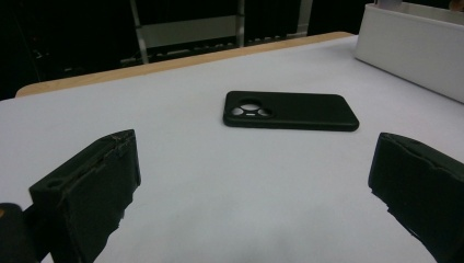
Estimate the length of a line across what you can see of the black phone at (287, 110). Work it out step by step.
Real size: about 16.1 cm
Edge pixels: (224, 108), (352, 113)
Size in pixels = sqrt((352 - 224)^2 + (113 - 108)^2) = 128 px
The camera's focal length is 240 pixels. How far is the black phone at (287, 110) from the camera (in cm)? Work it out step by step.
Distance = focal length * real size / size in pixels = 240 * 16.1 / 128 = 30.2 cm
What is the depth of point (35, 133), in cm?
27.4
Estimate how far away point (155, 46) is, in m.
1.68
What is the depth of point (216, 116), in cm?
30.7
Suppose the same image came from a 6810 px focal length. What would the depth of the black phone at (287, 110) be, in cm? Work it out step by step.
Distance = focal length * real size / size in pixels = 6810 * 16.1 / 128 = 856.6 cm
